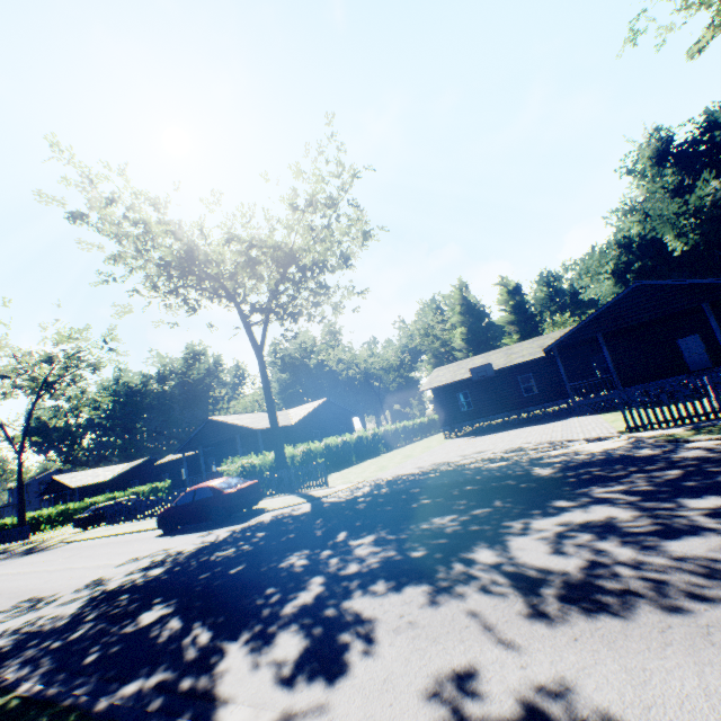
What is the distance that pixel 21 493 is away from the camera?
37.5 m

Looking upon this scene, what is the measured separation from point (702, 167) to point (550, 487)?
143 feet

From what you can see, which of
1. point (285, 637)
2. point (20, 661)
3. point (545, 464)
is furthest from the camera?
point (545, 464)

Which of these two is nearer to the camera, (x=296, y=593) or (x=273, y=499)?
(x=296, y=593)

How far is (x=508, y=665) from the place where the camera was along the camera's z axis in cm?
290

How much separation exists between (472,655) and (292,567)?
4.37 m

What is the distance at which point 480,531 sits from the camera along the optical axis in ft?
20.1

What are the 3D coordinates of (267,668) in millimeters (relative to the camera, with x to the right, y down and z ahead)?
(-947, 3138, 3672)

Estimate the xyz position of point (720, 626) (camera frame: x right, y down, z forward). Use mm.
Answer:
(2750, 2035, 2754)

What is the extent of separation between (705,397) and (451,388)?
20.2 meters

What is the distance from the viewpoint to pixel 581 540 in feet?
15.8

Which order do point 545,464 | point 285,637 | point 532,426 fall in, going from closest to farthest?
point 285,637, point 545,464, point 532,426

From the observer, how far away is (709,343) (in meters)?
22.9

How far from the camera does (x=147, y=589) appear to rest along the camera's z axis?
7.52 metres

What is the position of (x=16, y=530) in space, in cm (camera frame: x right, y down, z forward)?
(-3171, 1562, 3322)

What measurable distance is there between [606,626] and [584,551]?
159 cm

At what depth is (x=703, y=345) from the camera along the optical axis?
23000 mm

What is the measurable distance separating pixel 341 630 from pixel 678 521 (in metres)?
4.48

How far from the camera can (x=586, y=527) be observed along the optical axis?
5180mm

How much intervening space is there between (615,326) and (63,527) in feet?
178

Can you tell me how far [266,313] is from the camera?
21.1 metres

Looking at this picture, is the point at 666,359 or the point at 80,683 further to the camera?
the point at 666,359

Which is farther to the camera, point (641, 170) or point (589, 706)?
point (641, 170)
